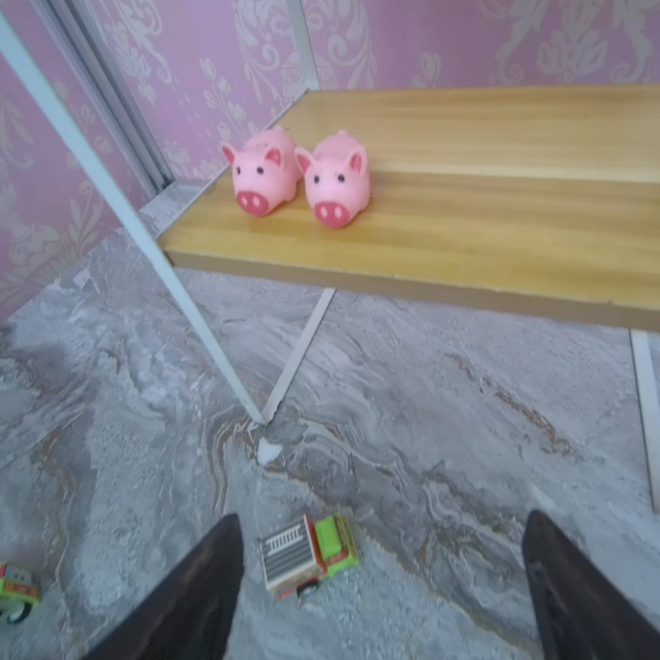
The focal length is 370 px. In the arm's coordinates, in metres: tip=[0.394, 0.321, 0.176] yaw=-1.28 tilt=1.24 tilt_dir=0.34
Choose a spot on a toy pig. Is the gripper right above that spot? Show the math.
Toy pig: at (335, 168)
Spot straight below the gripper: (416, 632)
Gap right in the image ≈ -0.016 m
Gap up in the image ≈ 0.130 m
Image right, in the arm's axes = (cos(yaw), sin(yaw)) = (cos(-1.28), sin(-1.28)) = (0.287, -0.958)
Image up, in the arm's axes = (-sin(yaw), cos(yaw)) = (0.958, 0.287)
Move = gap right × image right + gap up × image up = -0.016 × (0.287, -0.958) + 0.130 × (0.958, 0.287) = (0.120, 0.053) m
Goal = tip + move = (0.394, 0.321) + (0.120, 0.053) = (0.514, 0.374) m
Length of the move = √(0.120² + 0.053²) = 0.131 m
Lined up (within 0.02 m)? 0.131 ≥ 0.02, so no
